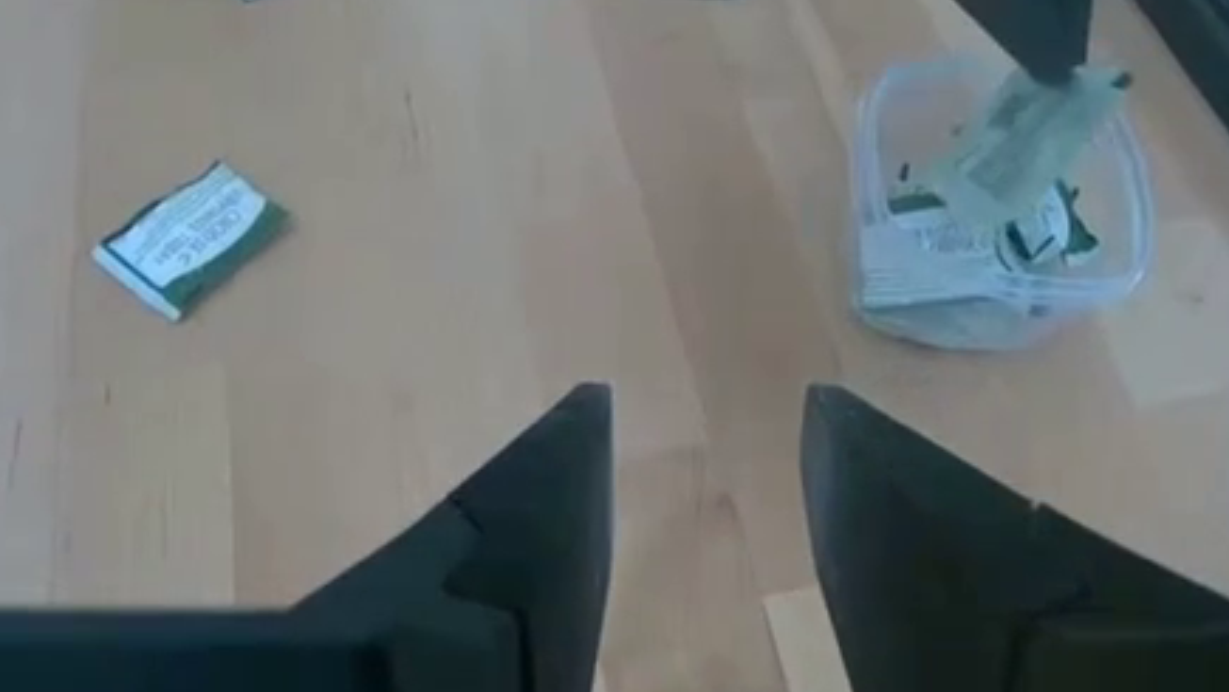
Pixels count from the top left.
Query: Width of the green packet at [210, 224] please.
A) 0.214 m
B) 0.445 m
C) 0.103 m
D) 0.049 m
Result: D
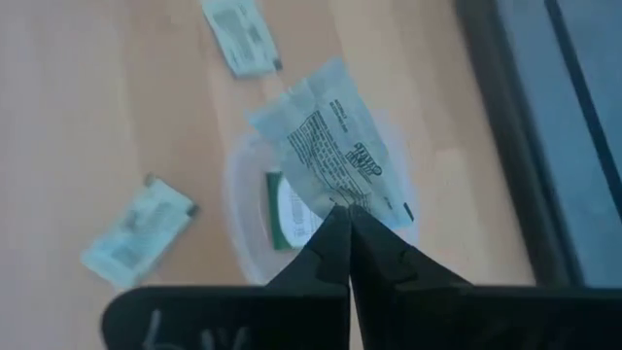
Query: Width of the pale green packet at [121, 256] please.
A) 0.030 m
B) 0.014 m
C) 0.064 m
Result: A
